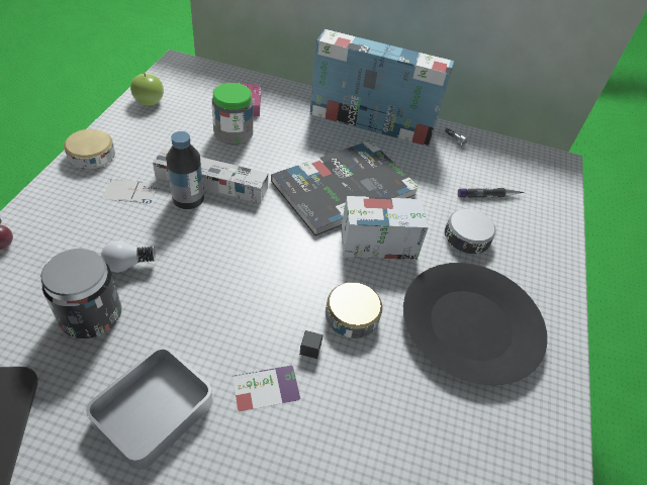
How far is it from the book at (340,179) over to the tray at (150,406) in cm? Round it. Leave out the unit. 53
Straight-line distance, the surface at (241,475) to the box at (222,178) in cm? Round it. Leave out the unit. 51
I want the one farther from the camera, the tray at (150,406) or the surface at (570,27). surface at (570,27)
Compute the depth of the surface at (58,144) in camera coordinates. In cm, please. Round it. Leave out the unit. 217
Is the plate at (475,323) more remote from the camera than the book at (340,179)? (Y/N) N.
